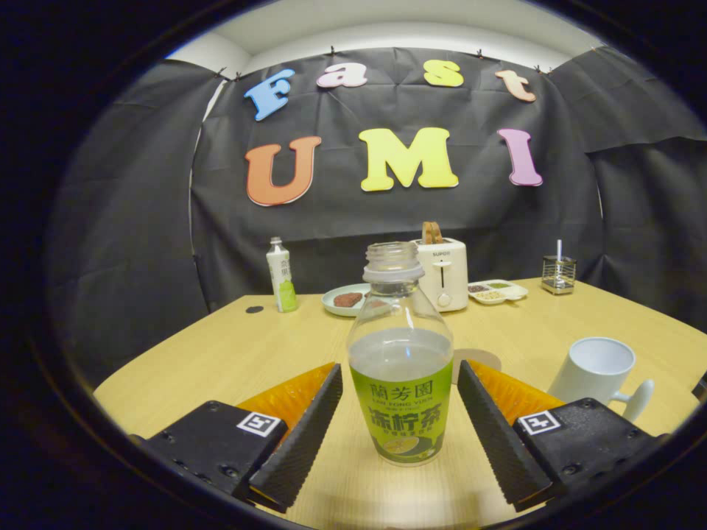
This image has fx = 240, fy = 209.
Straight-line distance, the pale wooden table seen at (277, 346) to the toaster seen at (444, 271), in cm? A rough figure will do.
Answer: 36 cm
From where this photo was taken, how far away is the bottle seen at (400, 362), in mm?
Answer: 99 mm
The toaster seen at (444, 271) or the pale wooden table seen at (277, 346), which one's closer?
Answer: the pale wooden table
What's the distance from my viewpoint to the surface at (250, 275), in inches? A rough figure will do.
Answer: 32 in
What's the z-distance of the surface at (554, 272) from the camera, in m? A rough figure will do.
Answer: 0.46 m
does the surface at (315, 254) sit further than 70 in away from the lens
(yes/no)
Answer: no
